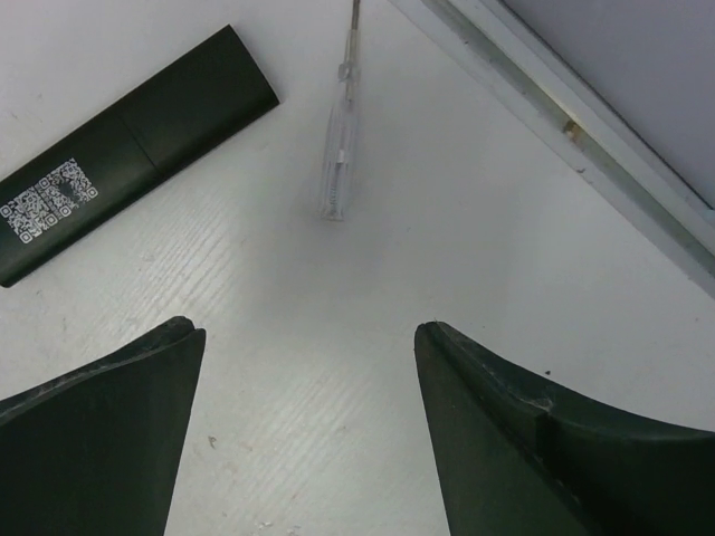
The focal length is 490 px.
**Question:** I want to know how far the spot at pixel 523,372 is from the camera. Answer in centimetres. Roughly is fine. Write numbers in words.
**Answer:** ten centimetres

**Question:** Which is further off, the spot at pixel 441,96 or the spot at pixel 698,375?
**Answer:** the spot at pixel 698,375

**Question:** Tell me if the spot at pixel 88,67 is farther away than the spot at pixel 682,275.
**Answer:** no

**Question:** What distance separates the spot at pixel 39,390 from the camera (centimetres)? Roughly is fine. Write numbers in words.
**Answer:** eight centimetres

